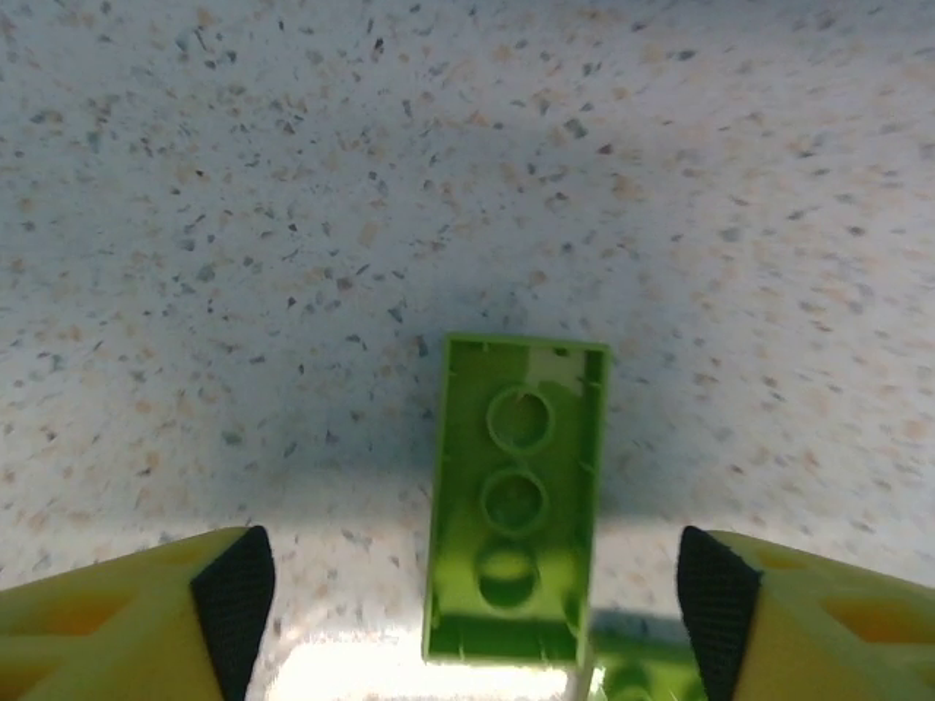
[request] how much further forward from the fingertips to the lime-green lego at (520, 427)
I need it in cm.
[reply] 2.5
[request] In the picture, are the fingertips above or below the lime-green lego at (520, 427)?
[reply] below
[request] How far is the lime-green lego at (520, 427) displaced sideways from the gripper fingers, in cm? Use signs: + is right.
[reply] 0.9
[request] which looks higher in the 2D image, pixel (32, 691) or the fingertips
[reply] the fingertips
